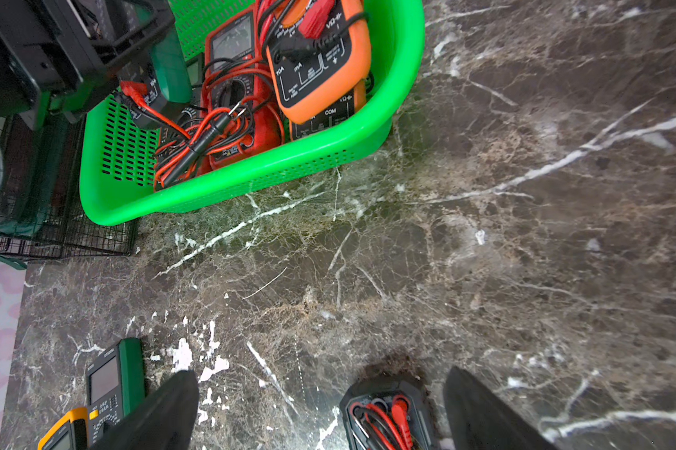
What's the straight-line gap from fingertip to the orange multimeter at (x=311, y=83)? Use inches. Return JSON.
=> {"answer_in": 6.9}
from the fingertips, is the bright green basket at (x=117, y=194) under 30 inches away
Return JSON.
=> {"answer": true}
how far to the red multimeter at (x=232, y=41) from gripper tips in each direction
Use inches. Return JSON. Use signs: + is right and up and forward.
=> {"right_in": -3.9, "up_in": 5.4, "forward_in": 11.5}
